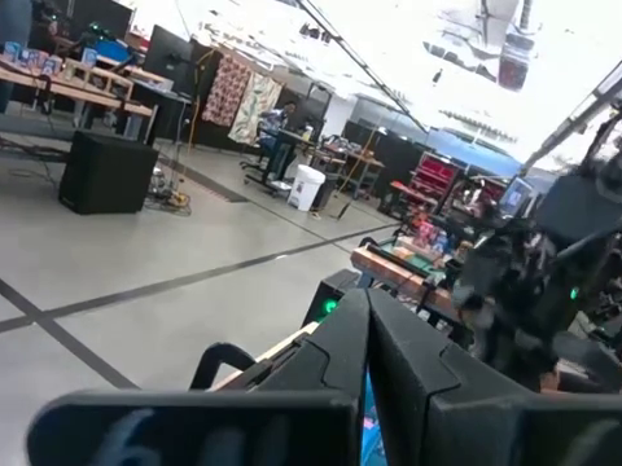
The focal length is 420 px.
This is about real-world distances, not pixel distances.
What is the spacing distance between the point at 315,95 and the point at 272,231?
85.40 inches

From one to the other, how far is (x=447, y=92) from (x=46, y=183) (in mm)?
4460

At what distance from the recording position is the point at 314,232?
5.226 metres

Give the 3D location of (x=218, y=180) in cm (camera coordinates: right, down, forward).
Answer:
(-127.8, -72.8, 591.6)

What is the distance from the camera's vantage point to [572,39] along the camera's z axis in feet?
12.067

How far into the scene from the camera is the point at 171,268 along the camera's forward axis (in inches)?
120.30

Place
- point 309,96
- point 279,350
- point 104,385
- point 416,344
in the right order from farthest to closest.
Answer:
point 309,96 > point 104,385 > point 279,350 > point 416,344

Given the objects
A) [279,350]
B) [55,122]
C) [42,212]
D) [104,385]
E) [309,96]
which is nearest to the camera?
[279,350]

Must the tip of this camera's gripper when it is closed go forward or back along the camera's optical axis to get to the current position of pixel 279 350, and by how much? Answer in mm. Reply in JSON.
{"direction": "forward", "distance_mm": 662}

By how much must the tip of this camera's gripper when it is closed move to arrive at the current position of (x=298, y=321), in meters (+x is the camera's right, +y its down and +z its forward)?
(-0.100, 0.615, 2.902)

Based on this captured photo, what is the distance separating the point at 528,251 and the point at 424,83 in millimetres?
5431

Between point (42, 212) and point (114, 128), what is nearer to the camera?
point (42, 212)

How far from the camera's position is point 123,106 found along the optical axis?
3503 mm

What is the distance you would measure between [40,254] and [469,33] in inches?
191.00

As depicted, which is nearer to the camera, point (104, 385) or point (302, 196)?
point (104, 385)

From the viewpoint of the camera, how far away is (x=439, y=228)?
2.219 meters

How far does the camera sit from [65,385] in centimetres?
173.0

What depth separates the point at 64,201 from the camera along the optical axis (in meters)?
3.436

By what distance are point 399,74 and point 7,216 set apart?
4.448 m

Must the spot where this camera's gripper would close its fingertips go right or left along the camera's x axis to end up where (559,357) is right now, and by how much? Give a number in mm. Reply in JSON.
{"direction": "right", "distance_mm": 193}

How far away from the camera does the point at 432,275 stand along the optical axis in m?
1.846

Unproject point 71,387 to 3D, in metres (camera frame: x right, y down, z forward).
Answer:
(-0.964, 0.626, 1.726)

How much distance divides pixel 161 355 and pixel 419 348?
226.9cm

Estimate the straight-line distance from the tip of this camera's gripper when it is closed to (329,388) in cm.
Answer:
5.3

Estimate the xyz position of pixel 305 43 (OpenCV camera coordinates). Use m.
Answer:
(-0.071, -2.509, 5.568)

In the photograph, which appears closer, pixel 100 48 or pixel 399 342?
pixel 399 342

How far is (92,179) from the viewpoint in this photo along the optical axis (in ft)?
10.832
